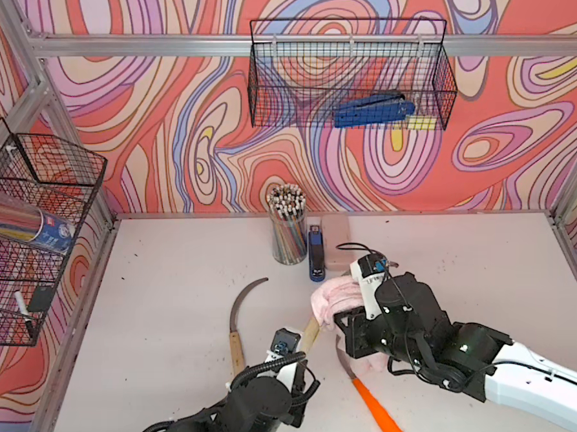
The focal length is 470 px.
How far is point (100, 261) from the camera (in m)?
1.179
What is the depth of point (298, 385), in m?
0.668
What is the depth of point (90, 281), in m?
1.150
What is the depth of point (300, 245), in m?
1.096
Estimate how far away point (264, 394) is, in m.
0.559
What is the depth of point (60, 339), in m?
1.045
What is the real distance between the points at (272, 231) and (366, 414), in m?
0.441
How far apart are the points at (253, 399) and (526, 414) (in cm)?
30.9
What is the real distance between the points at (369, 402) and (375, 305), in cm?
27.4
